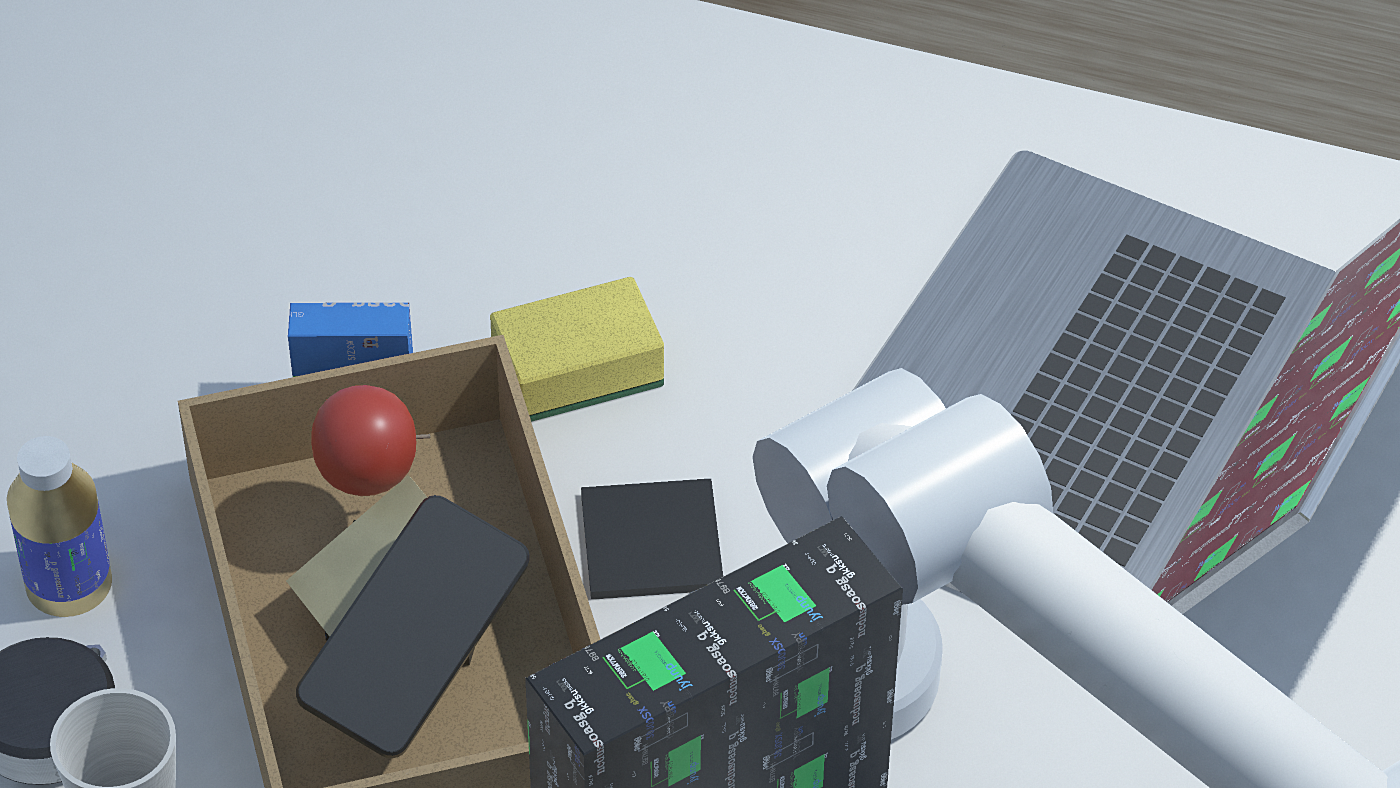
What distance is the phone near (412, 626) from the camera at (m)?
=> 2.17
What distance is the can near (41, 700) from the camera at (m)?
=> 2.18
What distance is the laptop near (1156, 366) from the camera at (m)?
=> 2.38
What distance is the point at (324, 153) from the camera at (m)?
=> 2.51
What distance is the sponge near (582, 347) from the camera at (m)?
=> 2.35
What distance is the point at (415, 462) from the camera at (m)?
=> 2.34
